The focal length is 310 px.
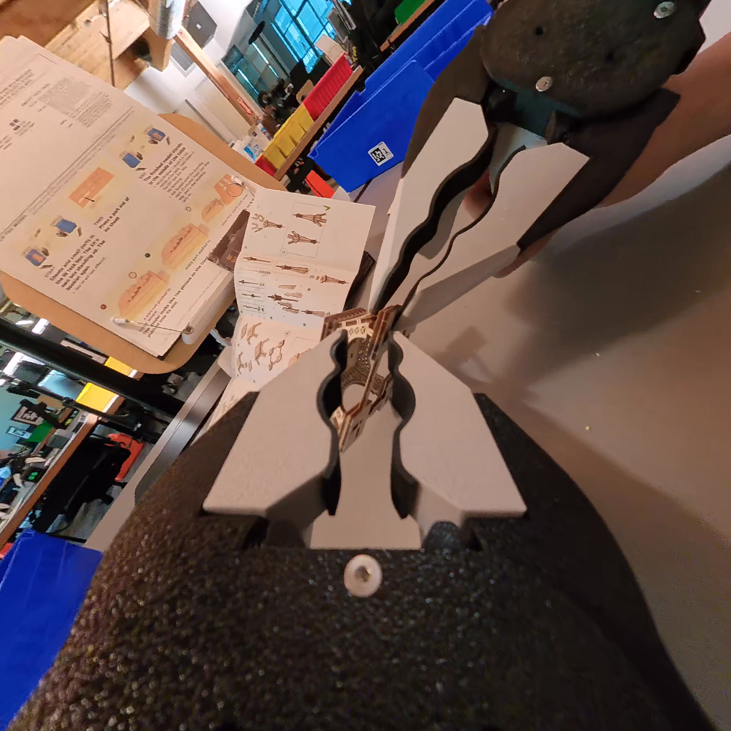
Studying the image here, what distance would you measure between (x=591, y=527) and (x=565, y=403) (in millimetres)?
114

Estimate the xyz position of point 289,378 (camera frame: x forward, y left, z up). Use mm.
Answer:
(102, 25, -4)

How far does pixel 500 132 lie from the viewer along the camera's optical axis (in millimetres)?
149

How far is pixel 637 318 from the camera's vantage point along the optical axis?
0.156 m

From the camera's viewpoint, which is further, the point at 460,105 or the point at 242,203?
the point at 242,203

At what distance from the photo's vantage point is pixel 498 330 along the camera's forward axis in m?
0.209

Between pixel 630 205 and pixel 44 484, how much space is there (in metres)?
1.969

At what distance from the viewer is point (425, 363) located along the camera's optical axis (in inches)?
4.32

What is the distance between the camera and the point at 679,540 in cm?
10.9

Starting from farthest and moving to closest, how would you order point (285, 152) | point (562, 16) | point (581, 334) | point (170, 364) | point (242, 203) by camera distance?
point (285, 152), point (242, 203), point (170, 364), point (581, 334), point (562, 16)

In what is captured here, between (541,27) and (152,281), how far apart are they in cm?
45.3

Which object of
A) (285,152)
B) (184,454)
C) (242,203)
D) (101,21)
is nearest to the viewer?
(184,454)

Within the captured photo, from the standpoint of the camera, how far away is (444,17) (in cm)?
49.6

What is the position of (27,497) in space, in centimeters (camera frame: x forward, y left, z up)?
(128.5, 141.5, -55.4)

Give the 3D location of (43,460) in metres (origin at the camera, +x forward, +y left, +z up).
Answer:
(1.601, 1.679, -0.496)

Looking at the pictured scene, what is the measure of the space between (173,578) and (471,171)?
17.3 cm

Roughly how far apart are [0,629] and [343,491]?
361 millimetres

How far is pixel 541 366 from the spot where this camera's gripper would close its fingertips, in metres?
0.105

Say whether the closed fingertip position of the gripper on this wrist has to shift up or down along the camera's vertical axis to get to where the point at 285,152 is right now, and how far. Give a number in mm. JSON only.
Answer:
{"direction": "up", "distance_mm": 1192}

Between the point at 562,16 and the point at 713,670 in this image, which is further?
the point at 562,16

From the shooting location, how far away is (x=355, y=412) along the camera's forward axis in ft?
0.504

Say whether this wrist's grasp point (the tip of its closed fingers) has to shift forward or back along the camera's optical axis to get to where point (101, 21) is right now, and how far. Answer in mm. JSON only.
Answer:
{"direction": "forward", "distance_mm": 4104}

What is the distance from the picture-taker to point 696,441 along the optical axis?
0.119m

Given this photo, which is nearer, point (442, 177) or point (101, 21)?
point (442, 177)

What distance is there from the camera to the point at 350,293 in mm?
388

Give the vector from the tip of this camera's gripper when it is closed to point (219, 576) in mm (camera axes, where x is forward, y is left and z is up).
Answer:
(-103, 24, -49)

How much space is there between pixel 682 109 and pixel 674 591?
0.645ft
